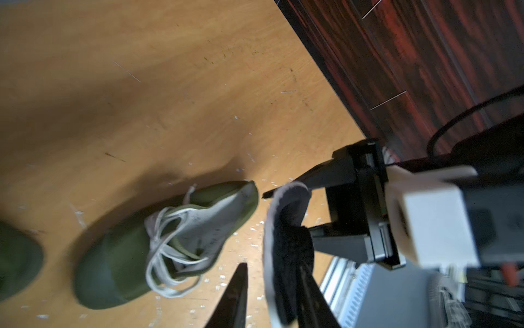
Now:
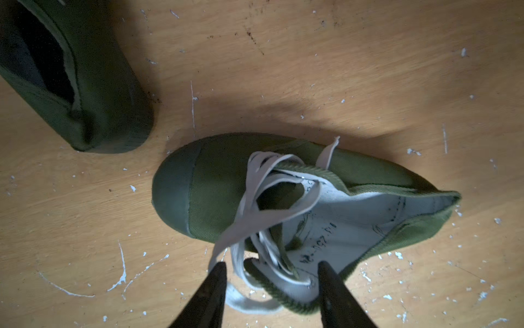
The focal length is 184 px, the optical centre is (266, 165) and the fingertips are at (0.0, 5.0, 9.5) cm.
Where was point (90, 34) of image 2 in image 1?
out of view
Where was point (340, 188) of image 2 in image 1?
[200, 208]
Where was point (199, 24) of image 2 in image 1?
[61, 163]
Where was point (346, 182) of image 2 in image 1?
[202, 204]
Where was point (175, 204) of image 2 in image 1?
[102, 289]
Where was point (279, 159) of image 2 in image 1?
[161, 212]
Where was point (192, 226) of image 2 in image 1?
[124, 294]
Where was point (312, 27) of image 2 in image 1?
[151, 134]
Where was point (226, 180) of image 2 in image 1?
[134, 244]
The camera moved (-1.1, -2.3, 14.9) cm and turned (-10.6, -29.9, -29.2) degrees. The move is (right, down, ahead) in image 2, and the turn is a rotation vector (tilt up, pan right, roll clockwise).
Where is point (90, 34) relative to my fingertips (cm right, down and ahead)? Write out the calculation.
Match in image 1: out of view, so can't triangulate
Estimated depth ≈ 13.9 cm
Right of the camera ≈ -13.4 cm
Down from the camera ≈ -9.3 cm
From the fingertips = (right, down, depth) - fingertips = (-13.4, -9.3, 13.9) - (0.0, 5.0, 9.5) = (-13.4, -14.3, 4.4) cm
Between the fingers? no
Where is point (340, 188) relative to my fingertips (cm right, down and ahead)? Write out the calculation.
Match in image 1: (200, 208)
Lens distortion: small
Without the rotation = (200, 208) rotated by (10.6, 29.9, 29.2) degrees = (292, 161)
Parallax in x = 292 - 340 = -48 px
Pixels from centre = 292 - 266 = 26 px
Depth = (focal length * move right - pixels from centre * move ahead) / parallax = (184 * (-1.1) - 26 * 14.9) / (-48) = (-202.4 - 387.4) / (-48) = -589.8 / (-48) = 12.3 cm
Right of the camera = (x - centre x) * depth / focal length = (340 - 266) * 12.3 / 184 = 4.9 cm
Down from the camera = (y - centre y) * depth / focal length = (188 - 165) * 12.3 / 184 = 1.5 cm
From the fingertips = (right, down, depth) - fingertips = (4.9, 1.5, 12.3) - (0.0, 5.0, 9.5) = (4.9, -3.5, 2.8) cm
Between the fingers? no
